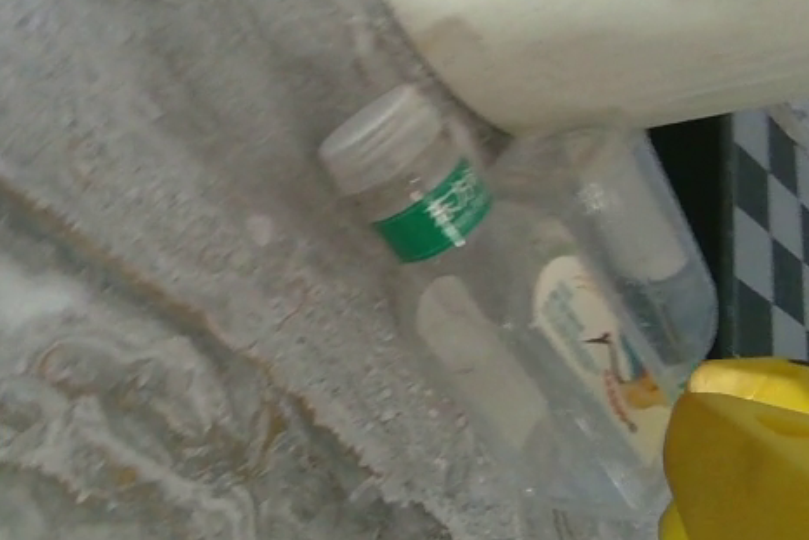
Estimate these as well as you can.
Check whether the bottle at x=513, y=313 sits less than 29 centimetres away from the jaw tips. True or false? True
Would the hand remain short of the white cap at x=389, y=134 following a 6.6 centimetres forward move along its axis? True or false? True
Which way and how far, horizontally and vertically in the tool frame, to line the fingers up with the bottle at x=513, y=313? 6.1 centimetres to the right, then 5.9 centimetres down
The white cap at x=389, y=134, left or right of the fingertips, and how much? 2.2 centimetres to the right
